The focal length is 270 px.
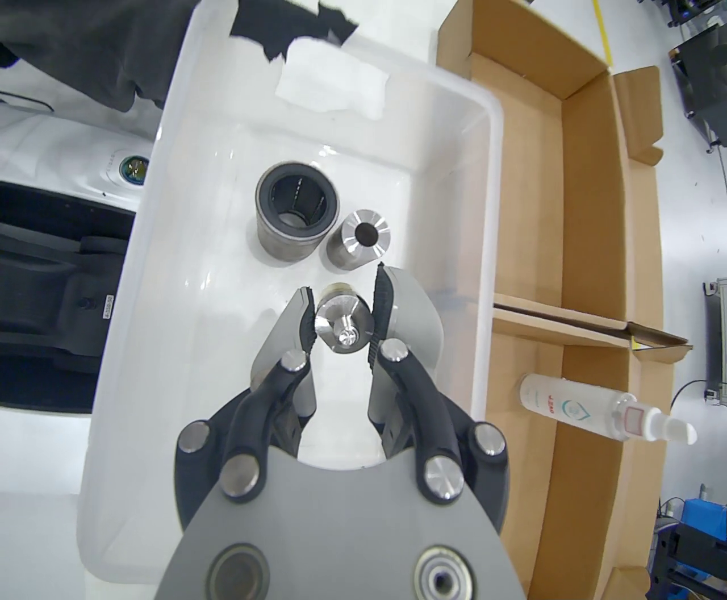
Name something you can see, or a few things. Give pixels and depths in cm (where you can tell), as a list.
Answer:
- larger dark bearing sleeve (295,211): 22.2 cm
- pin (343,329)
- clear plastic bin (489,186)

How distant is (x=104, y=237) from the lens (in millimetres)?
467

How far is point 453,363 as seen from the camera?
181 millimetres

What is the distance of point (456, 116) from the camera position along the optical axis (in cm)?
20.0

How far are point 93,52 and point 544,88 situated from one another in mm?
574

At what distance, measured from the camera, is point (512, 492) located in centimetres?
27.8

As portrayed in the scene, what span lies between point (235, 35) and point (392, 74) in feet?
0.329

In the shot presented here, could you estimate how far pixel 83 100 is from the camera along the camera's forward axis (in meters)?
0.391

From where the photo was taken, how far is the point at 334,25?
15.0 cm

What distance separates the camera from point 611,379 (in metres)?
0.264

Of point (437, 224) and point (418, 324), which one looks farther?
point (437, 224)

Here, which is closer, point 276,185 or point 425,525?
point 425,525

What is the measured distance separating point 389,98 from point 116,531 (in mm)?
310

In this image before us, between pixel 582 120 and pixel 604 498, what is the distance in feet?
1.450

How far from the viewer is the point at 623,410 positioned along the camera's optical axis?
197mm

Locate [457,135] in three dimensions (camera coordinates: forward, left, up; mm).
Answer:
(214, -84, 123)

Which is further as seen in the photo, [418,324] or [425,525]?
[418,324]

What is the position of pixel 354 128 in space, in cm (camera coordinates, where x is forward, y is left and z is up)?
(22.7, 0.0, 13.5)
